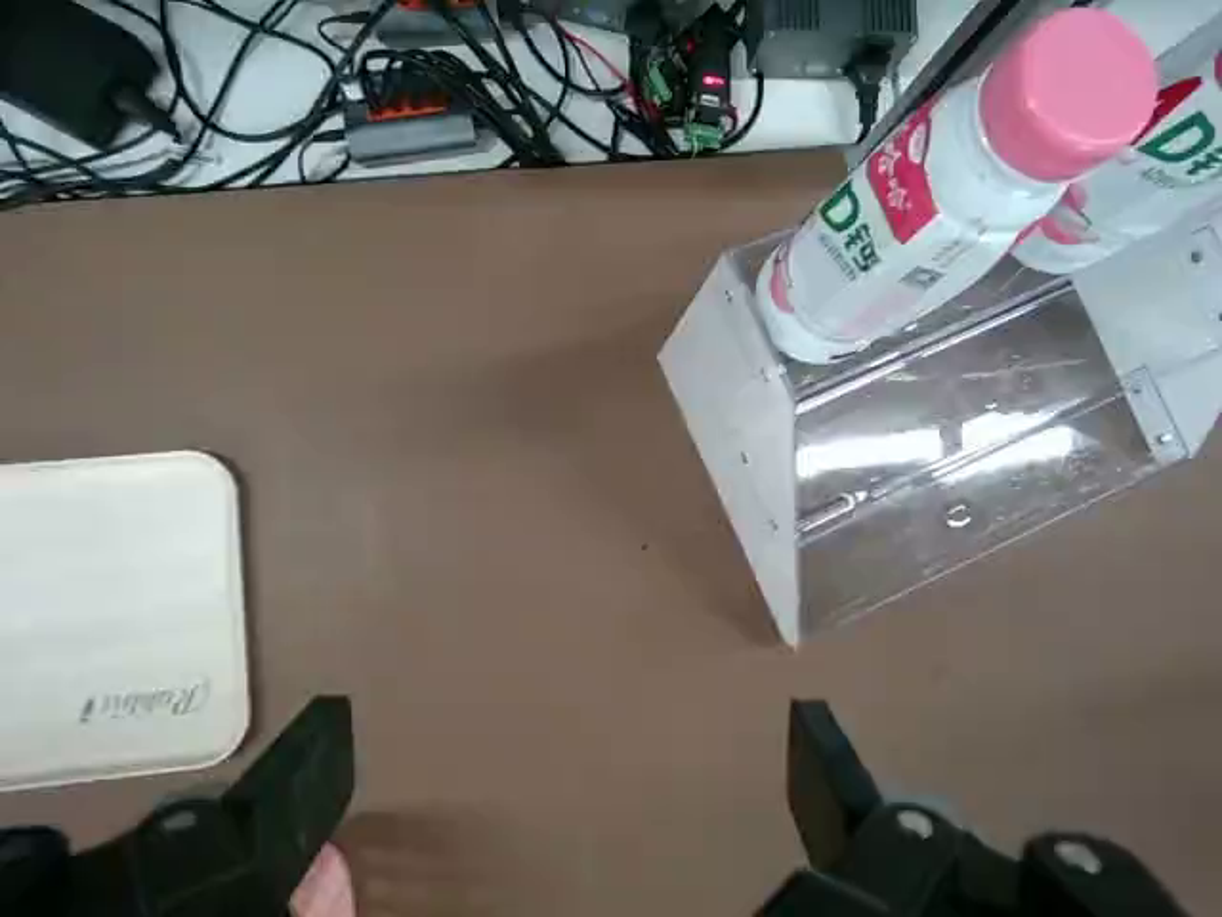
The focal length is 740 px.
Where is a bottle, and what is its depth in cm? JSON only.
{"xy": [982, 161], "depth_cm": 20.9}
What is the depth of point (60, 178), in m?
0.55
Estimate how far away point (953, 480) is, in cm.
56.2
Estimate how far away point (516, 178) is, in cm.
57.3
